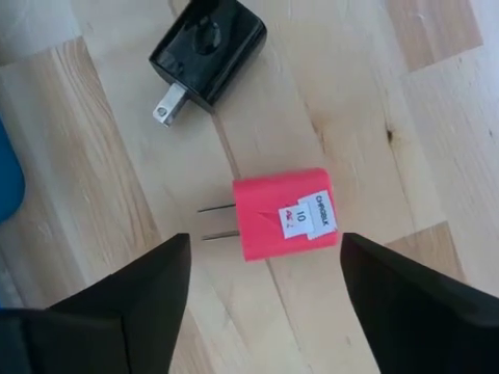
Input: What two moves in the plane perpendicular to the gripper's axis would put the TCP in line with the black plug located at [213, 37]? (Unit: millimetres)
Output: left 20 millimetres, up 66 millimetres
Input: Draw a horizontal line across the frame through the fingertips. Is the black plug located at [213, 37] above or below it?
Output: above
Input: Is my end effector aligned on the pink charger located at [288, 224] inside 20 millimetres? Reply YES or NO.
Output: YES
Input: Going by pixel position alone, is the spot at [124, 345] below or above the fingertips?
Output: below
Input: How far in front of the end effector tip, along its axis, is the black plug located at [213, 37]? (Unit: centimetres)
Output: 4.3 centimetres
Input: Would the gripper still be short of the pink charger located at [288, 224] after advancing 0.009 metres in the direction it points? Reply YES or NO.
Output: YES
